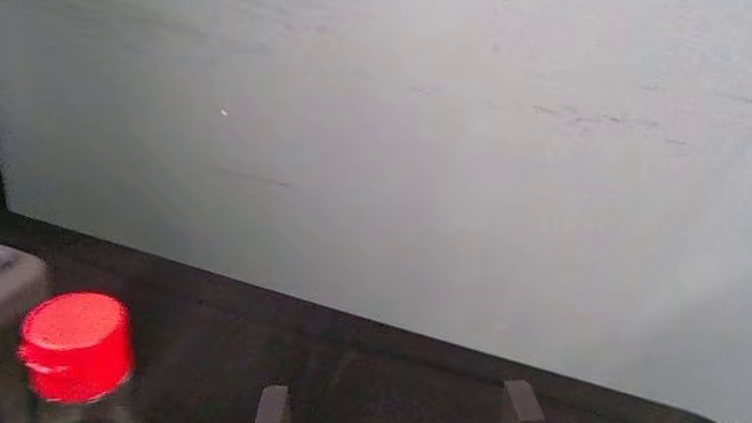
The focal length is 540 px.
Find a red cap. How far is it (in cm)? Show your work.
Pixel: (76, 346)
Edges: (68, 294), (79, 401)
Span in pixels = √((79 − 68)² + (401 − 294)²) = 108 px
True span ≈ 3.4 cm
Distance from the camera = focal length × true span / span in pixels = 540 × 3.4 / 108 = 17.0 cm
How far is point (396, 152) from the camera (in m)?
0.719
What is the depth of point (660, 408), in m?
0.411
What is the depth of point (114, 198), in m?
0.881
